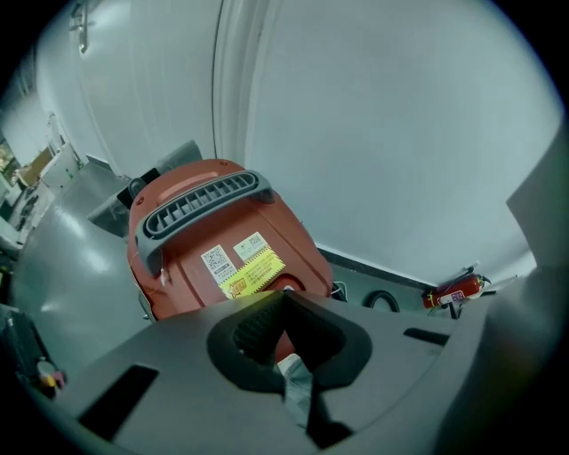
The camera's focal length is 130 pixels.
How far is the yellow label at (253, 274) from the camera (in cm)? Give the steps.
Actual span ≈ 6.0 cm
Edges: (227, 296), (276, 256)
Span in pixels = √((276 − 227)² + (296 − 256)²) = 63 px
Depth = focal length × actual span ÷ span in pixels = 130 × 6.0 ÷ 63 = 12.4 cm
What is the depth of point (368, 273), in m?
0.605
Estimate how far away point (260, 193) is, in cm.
15.3
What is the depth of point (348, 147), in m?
0.241
